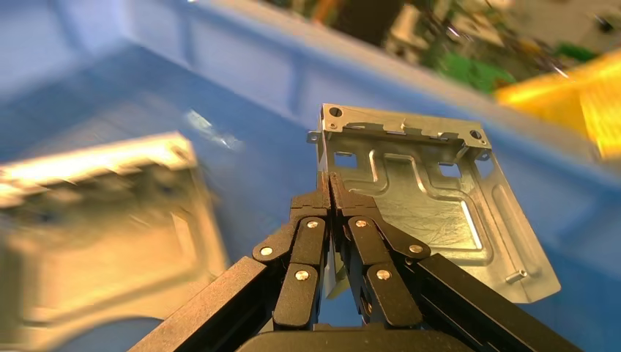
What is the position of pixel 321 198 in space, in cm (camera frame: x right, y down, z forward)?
(0.4, 0.8, 13.8)

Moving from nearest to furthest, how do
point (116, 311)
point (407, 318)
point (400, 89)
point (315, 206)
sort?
point (407, 318) < point (315, 206) < point (116, 311) < point (400, 89)

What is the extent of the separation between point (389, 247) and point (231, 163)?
0.634 ft

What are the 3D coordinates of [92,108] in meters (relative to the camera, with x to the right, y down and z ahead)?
(-0.194, -0.062, 0.279)

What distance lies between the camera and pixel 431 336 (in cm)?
6.5

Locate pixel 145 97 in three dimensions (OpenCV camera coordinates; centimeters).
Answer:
(-15.9, -7.8, 30.1)

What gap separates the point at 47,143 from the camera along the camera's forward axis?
24.7 centimetres

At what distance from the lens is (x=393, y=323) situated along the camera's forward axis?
0.072 m

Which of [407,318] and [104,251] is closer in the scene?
[407,318]

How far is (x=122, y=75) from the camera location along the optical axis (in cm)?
31.4

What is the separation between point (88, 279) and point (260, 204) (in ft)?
0.388

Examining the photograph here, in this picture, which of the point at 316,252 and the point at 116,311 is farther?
the point at 116,311

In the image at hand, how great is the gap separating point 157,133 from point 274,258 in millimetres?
226

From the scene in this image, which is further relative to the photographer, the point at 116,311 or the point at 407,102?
the point at 407,102

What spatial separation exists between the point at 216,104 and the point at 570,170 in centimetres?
30.4

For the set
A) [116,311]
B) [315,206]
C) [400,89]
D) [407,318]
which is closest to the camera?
[407,318]

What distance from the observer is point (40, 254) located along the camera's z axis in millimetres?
195

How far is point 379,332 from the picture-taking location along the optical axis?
66mm

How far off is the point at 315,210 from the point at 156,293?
0.130 metres

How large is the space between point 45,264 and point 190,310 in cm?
17.6

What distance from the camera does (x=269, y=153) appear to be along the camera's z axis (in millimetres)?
286

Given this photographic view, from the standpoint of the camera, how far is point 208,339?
0.250ft

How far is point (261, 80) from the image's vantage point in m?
0.304
